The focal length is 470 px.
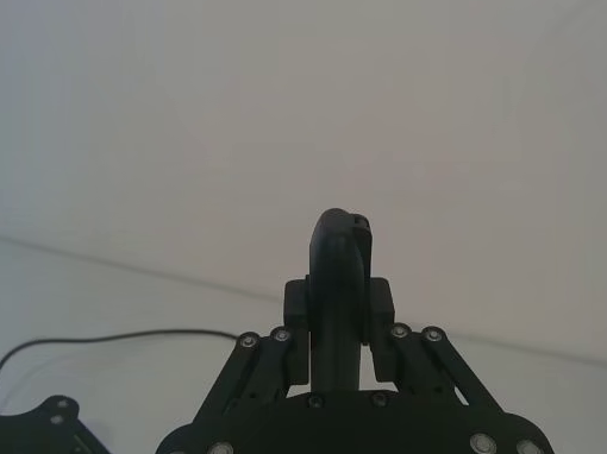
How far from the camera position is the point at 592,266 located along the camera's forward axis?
0.498m

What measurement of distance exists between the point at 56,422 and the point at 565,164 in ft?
1.597

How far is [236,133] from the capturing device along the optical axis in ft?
1.959

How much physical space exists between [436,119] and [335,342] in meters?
0.401

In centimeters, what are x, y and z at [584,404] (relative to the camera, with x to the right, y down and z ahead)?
(28.1, 17.7, 46.0)

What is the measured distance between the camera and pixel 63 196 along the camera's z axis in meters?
0.749

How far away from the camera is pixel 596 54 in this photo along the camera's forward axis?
16.89 inches

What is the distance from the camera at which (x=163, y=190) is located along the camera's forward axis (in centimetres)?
67.2

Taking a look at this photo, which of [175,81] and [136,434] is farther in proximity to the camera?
[175,81]

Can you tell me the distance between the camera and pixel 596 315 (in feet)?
1.688

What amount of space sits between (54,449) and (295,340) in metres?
0.146

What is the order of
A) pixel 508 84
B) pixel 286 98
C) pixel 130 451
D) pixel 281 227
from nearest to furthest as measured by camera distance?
pixel 130 451 → pixel 508 84 → pixel 286 98 → pixel 281 227

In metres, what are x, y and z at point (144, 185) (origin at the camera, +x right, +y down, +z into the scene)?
(-0.229, -0.060, 0.681)

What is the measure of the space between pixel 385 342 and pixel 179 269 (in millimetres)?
603

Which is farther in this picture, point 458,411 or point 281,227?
point 281,227

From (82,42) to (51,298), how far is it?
349mm

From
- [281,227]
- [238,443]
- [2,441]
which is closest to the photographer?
[238,443]

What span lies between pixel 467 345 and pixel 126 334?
400 mm

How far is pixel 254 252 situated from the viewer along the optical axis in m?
0.653

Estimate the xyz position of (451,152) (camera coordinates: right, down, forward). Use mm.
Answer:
(164, -82, 508)

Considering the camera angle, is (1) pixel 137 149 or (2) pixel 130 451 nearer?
(2) pixel 130 451

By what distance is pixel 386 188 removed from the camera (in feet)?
1.806

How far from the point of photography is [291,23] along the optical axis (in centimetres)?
52.2
